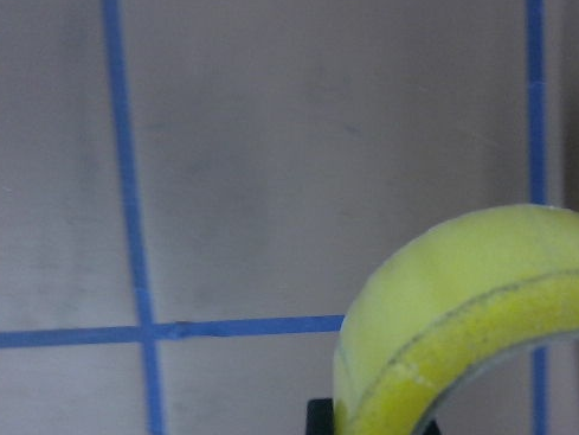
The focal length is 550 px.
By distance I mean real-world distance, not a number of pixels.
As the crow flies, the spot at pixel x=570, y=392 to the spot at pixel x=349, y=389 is 264 mm.
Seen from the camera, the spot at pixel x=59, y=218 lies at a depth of 324 mm.
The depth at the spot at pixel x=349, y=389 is 128 mm.
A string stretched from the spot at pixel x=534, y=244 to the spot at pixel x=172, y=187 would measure 236 mm.
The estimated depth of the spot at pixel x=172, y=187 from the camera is 320 mm.
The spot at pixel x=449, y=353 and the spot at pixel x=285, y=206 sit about 214 mm from each other.
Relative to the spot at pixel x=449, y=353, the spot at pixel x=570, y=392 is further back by 215 mm.
